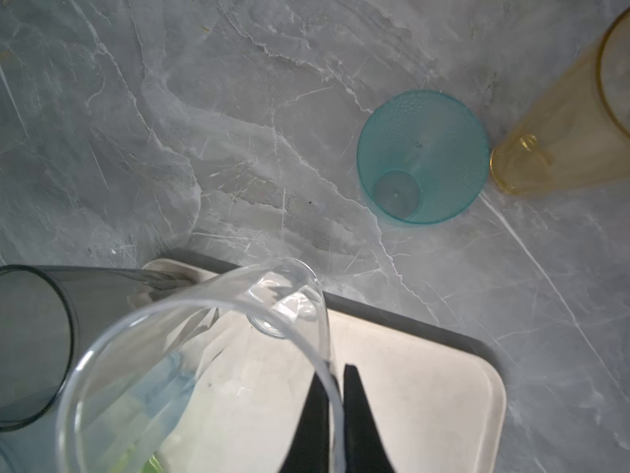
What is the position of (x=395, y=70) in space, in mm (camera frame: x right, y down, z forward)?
(88, -168, 277)

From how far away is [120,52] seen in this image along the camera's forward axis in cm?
33.2

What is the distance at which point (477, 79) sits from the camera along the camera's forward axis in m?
0.263

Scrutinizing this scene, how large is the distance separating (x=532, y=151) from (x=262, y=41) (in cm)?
29.3

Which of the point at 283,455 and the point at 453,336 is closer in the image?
the point at 283,455

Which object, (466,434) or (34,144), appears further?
(34,144)

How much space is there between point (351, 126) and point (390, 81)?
6.2cm

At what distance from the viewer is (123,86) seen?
329 mm

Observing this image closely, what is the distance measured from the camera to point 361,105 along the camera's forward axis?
0.281 m

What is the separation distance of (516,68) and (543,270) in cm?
19.5

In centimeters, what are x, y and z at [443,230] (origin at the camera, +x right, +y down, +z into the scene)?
(13.0, -0.6, 26.0)

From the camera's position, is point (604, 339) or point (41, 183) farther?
point (41, 183)

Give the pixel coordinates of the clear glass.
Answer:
(201,327)

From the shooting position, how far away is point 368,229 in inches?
10.71

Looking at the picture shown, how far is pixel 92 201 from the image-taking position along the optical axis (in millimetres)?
325

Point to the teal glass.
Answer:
(423, 158)

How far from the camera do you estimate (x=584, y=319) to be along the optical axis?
0.234 metres

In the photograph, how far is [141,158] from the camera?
31.9 cm

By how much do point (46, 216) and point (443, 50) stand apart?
1.589 feet
